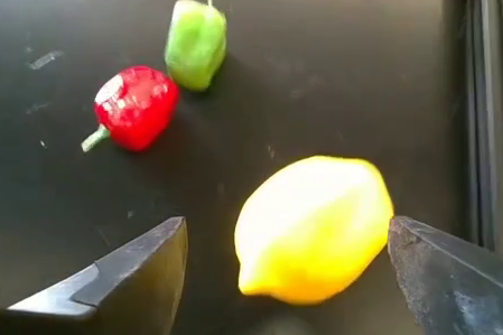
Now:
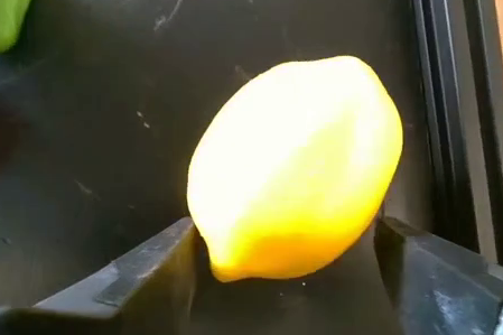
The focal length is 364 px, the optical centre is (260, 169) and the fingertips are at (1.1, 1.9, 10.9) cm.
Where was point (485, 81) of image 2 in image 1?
out of view
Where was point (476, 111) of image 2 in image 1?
out of view
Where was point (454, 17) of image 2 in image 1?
[496, 144]
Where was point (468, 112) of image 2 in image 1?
[500, 206]
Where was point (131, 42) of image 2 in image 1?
[273, 101]
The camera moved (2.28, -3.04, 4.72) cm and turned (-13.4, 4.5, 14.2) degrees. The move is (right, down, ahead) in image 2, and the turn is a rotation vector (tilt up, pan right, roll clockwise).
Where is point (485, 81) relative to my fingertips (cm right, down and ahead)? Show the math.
In image 1: out of view, so can't triangulate
Depth ≈ 12.2 cm
Right of the camera = (x − centre x) × depth ÷ focal length = (485 − 260) × 12.2 ÷ 364 = 7.5 cm
Down from the camera = (y − centre y) × depth ÷ focal length = (81 − 169) × 12.2 ÷ 364 = -2.9 cm
From the fingertips = (right, down, depth) − fingertips = (7.5, -2.9, 12.2) − (1.1, 1.9, 10.9) = (6.4, -4.8, 1.3) cm
Would closing now pinch that exact spot? no
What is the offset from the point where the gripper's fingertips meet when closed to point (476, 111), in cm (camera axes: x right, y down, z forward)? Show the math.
In image 1: out of view, so can't triangulate
Depth ≈ 12.2 cm
Right of the camera = (x − centre x) × depth ÷ focal length = (476 − 260) × 12.2 ÷ 364 = 7.2 cm
Down from the camera = (y − centre y) × depth ÷ focal length = (111 − 169) × 12.2 ÷ 364 = -1.9 cm
From the fingertips = (right, down, depth) − fingertips = (7.2, -1.9, 12.2) − (1.1, 1.9, 10.9) = (6.1, -3.8, 1.3) cm
Would closing now pinch that exact spot? no
